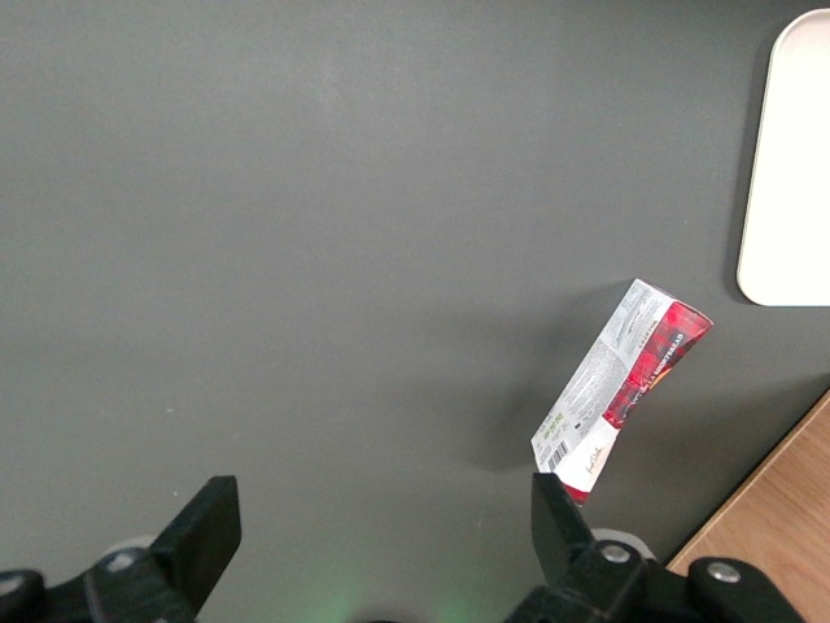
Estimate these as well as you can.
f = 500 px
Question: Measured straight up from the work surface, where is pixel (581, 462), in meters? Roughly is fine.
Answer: It's 0.10 m up.

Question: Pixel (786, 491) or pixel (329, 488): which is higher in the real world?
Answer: Pixel (786, 491) is higher.

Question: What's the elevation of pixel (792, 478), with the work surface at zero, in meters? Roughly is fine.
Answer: It's 0.05 m up.

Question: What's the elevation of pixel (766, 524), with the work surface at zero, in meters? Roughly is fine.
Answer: It's 0.06 m up.

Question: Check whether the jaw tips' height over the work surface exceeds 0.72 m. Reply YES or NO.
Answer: NO

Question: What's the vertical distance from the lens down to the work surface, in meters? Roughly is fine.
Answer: The camera is at 0.52 m.

